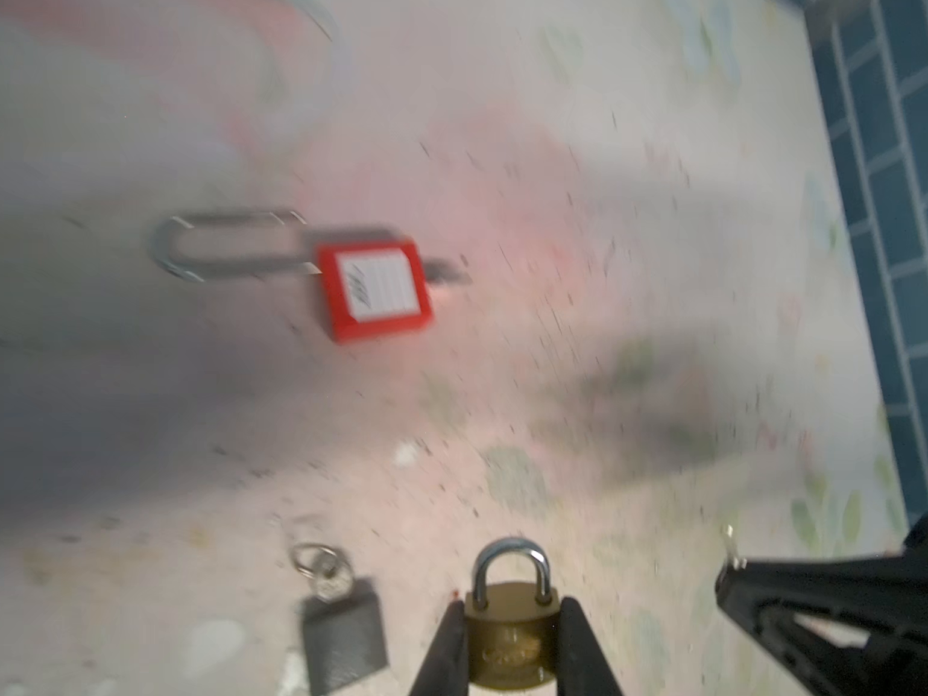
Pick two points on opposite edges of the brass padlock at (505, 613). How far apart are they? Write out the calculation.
Real span ≈ 2.0 cm
Opposite edges: (464, 611), (559, 616)
Span in the image = √((559 − 464)² + (616 − 611)²) = 95 px
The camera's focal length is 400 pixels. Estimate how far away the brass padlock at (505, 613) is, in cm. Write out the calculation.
Distance = focal length × real span / span in the image = 400 × 2.0 / 95 = 8.4 cm
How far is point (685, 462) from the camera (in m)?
0.297
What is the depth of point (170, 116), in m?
0.177
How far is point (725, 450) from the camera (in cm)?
31.9
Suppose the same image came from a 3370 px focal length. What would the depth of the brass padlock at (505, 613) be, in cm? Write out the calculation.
Distance = focal length × real span / span in the image = 3370 × 2.0 / 95 = 70.9 cm
